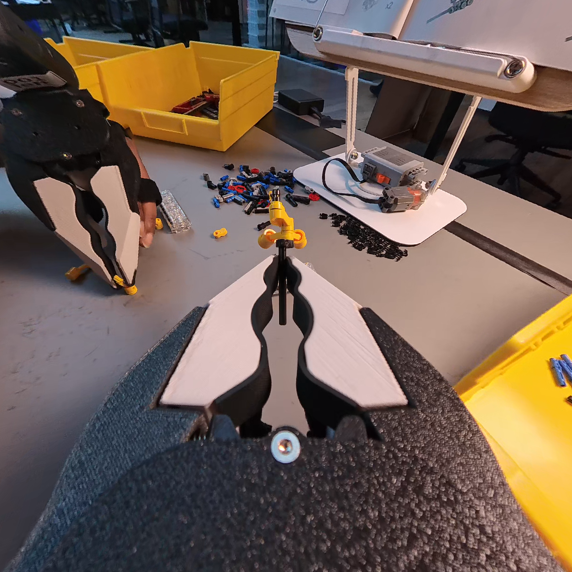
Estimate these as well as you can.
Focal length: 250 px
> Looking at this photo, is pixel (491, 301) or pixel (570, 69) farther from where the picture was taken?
pixel (491, 301)
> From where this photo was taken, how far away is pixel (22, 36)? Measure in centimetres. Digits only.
14.6
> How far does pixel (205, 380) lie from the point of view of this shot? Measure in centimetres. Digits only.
6.9
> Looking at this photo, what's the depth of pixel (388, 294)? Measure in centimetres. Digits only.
25.5
